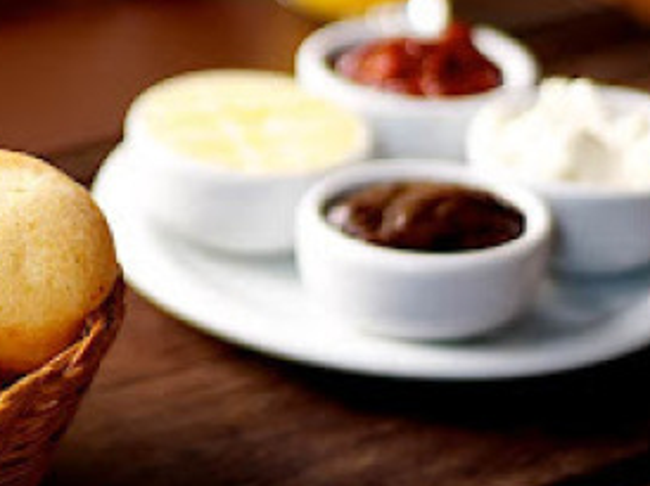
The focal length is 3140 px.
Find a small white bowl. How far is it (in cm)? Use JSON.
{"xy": [421, 273], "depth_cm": 82.1}
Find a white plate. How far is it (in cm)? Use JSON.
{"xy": [349, 349], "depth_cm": 82.7}
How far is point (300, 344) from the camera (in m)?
0.83
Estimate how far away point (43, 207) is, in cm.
73.9
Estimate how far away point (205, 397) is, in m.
0.83
